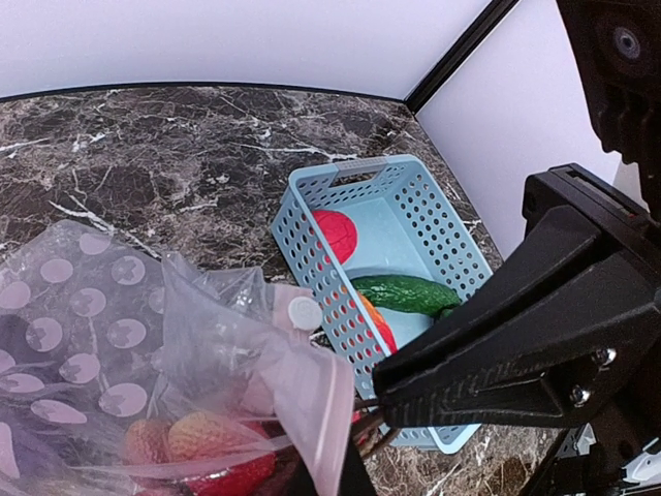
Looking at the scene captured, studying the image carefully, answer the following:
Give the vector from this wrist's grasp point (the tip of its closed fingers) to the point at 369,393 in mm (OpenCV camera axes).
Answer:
(43, 84, 227)

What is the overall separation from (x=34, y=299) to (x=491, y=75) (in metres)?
0.793

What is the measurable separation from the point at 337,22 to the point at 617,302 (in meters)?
0.554

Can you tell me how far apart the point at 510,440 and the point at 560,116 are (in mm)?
543

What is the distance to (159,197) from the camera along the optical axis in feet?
1.113

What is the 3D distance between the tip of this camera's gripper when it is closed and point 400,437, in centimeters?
25.4

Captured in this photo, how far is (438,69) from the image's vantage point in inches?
26.10

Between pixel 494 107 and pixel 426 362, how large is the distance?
681mm

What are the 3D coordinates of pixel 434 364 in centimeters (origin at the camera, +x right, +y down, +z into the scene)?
(3.0, 3.1, 8.9)

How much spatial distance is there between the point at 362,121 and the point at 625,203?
53.4 cm

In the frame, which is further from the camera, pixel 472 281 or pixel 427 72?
pixel 427 72

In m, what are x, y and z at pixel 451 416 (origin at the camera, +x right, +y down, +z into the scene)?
(0.037, 0.048, 0.089)

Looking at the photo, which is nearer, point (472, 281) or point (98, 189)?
point (98, 189)

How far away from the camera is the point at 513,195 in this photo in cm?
61.4

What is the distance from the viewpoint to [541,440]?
42.4 centimetres

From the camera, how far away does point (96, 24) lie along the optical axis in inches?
12.06

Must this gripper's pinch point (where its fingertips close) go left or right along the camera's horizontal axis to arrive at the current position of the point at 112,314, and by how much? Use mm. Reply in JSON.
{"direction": "left", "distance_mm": 184}

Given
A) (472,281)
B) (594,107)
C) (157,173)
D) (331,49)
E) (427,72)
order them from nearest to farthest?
(594,107), (157,173), (472,281), (331,49), (427,72)

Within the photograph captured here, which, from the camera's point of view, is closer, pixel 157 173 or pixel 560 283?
pixel 560 283

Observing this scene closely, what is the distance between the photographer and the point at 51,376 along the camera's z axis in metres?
0.214

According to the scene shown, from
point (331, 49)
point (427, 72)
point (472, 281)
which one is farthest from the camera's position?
point (427, 72)

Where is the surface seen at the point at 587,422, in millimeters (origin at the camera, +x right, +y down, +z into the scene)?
(91, 59, 88)

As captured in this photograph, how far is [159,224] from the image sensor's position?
0.327m

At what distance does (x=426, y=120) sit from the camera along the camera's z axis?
29.22 inches

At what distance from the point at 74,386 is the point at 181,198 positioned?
0.704 ft

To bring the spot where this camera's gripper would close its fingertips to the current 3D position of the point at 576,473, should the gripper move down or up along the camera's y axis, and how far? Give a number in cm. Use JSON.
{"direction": "down", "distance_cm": 26.8}

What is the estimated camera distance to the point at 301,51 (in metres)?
0.505
